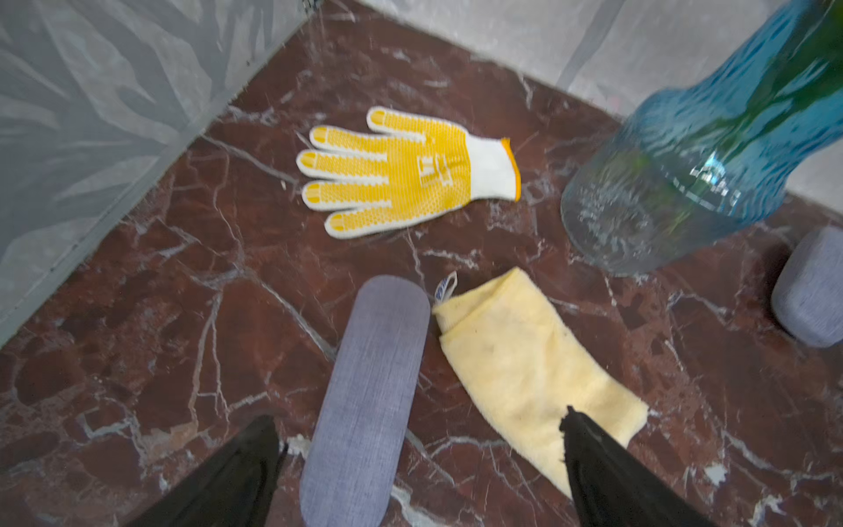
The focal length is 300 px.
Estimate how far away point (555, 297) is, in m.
0.289
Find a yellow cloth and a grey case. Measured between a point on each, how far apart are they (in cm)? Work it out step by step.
Yellow cloth: at (524, 355), depth ~ 23.0 cm
Grey case: at (364, 388), depth ~ 19.8 cm
Gap across the image ~ 11.9 cm
Depth gap = 23.0 - 19.8 = 3.2 cm
Straight-line distance = sqrt(gap across the image**2 + depth gap**2) = sqrt(11.9**2 + 3.2**2) = 12.3 cm
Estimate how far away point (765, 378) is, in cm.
29.3
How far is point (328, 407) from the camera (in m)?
0.194
